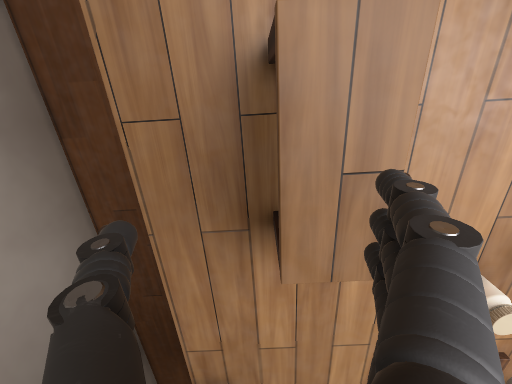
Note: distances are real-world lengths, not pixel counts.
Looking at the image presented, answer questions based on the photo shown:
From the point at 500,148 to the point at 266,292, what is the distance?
18.90 inches

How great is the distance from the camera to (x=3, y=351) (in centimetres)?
85.2

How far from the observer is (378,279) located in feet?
0.385

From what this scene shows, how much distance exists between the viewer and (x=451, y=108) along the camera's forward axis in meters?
0.348

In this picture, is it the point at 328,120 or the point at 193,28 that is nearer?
the point at 328,120

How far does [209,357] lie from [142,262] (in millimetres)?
1043

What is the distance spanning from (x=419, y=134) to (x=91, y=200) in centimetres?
147.3

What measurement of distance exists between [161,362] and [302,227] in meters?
2.225

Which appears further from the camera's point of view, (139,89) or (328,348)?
(328,348)

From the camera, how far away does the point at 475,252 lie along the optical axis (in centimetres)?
6.2

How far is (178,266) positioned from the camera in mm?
469

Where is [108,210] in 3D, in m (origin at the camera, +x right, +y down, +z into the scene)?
(-0.819, 0.103, 1.302)

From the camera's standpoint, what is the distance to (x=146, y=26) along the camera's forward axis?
30.5 centimetres

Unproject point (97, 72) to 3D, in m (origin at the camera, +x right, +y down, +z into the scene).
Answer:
(-0.690, -0.520, 1.021)

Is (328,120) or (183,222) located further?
(183,222)

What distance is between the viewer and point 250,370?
614mm

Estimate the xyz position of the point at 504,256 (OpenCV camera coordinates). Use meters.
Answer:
(0.490, 0.127, 0.462)

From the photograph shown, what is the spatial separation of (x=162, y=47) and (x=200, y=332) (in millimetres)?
575

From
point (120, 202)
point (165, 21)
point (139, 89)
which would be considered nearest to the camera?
point (165, 21)

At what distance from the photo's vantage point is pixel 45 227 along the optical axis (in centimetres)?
104.3

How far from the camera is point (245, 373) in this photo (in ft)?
2.031

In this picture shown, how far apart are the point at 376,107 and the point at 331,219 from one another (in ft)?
0.402

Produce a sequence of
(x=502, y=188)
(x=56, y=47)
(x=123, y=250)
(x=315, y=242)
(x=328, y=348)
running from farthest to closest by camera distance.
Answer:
(x=56, y=47) → (x=328, y=348) → (x=502, y=188) → (x=315, y=242) → (x=123, y=250)
